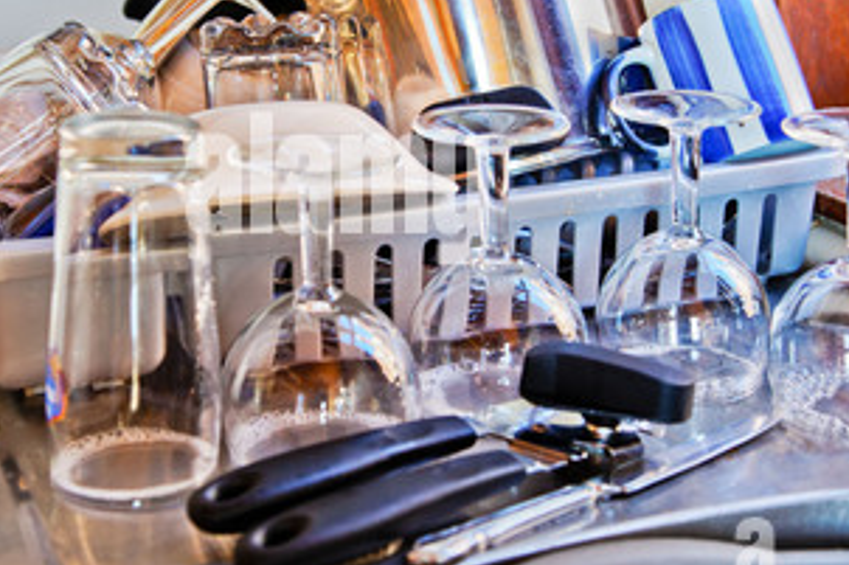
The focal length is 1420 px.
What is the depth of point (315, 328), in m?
0.750
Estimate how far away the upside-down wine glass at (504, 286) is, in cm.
79.5
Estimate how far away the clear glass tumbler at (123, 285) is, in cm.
71.6
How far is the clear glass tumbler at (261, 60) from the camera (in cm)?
93.7
